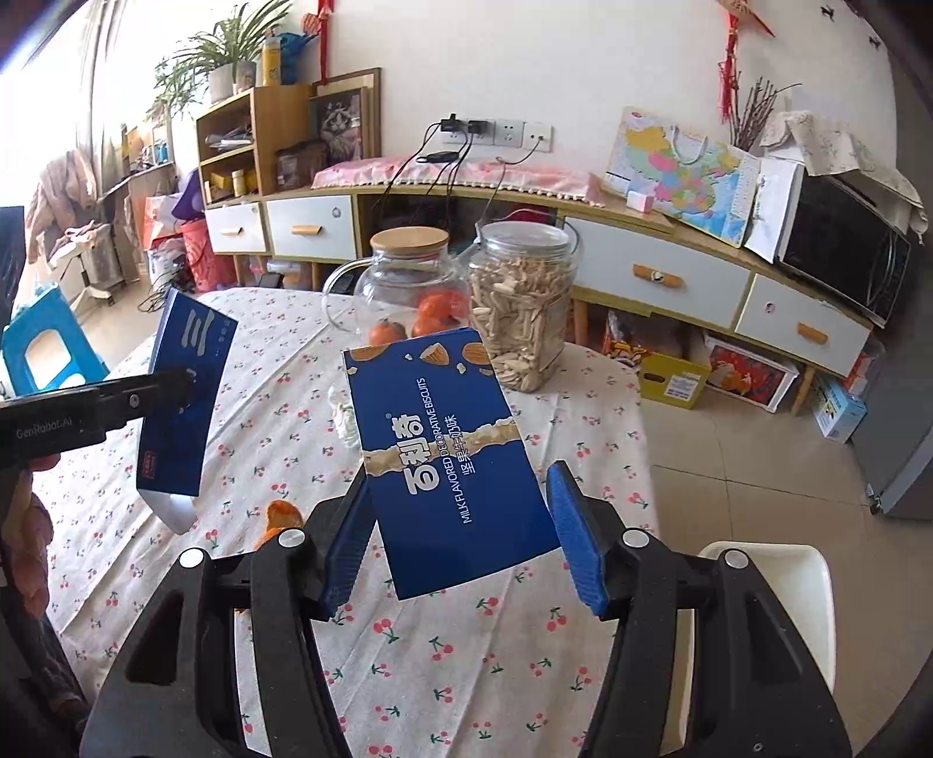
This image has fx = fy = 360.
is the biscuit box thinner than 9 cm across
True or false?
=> true
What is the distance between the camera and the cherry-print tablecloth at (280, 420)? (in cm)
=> about 31.9 cm
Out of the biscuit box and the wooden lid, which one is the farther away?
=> the wooden lid
